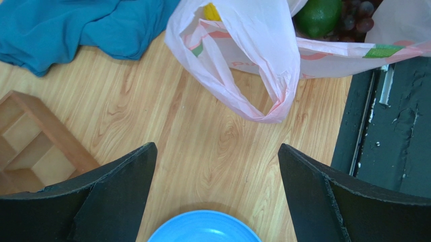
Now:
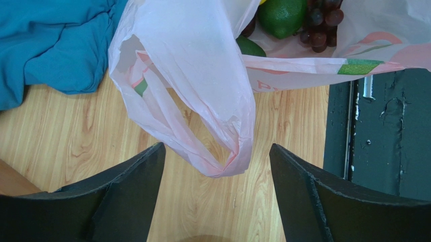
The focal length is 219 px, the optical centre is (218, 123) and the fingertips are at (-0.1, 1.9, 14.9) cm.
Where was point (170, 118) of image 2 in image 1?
[224, 75]
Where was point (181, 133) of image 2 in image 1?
[232, 87]
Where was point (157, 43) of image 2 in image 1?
[229, 11]
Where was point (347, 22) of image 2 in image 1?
[376, 30]
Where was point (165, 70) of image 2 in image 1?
[234, 32]
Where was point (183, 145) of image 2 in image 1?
[234, 94]
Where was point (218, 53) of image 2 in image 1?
[277, 26]
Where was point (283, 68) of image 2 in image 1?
[320, 49]
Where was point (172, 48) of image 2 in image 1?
[242, 17]
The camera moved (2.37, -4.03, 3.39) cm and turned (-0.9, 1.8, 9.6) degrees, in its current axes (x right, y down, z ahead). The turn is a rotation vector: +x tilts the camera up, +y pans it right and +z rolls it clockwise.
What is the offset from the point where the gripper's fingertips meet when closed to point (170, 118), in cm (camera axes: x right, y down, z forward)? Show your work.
Same point in image 1: (224, 75)
Lens distortion: small
Corrected for the turn = (224, 75) rotated by (0.9, -1.8, -9.6) degrees = (209, 72)
Parallax in y = 72 − 118 = -46 px
Pixels from centre = 72 − 123 = -51 px
Depth = (focal length × move down − pixels from centre × move ahead) ÷ parallax = (219 × (-4.03) − (-51) × 3.39) ÷ (-46) = (-882.57 − (-172.89)) ÷ (-46) = -709.68 ÷ (-46) = 15.4 cm
Right of the camera = (x − centre x) × depth ÷ focal length = (170 − 218) × 15.4 ÷ 219 = -3.4 cm
Down from the camera = (y − centre y) × depth ÷ focal length = (118 − 123) × 15.4 ÷ 219 = -0.4 cm
Offset = (right, down, depth) − fingertips = (-3.4, -0.4, 15.4) − (-0.1, 1.9, 14.9) = (-3.3, -2.3, 0.5) cm
If I closed now, would that point be between the fingertips? no
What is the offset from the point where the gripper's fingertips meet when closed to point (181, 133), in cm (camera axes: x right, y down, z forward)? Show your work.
Same point in image 1: (232, 87)
Lens distortion: small
Corrected for the turn = (232, 87) rotated by (0.9, -1.8, -9.6) degrees = (219, 82)
Parallax in y = 82 − 133 = -51 px
Pixels from centre = 82 − 123 = -41 px
Depth = (focal length × move down − pixels from centre × move ahead) ÷ parallax = (219 × (-4.03) − (-41) × 3.39) ÷ (-51) = (-882.57 − (-138.99)) ÷ (-51) = -743.58 ÷ (-51) = 14.6 cm
Right of the camera = (x − centre x) × depth ÷ focal length = (181 − 218) × 14.6 ÷ 219 = -2.5 cm
Down from the camera = (y − centre y) × depth ÷ focal length = (133 − 123) × 14.6 ÷ 219 = 0.7 cm
Offset = (right, down, depth) − fingertips = (-2.5, 0.7, 14.6) − (-0.1, 1.9, 14.9) = (-2.4, -1.2, -0.3) cm
If I closed now, would that point be between the fingertips? maybe
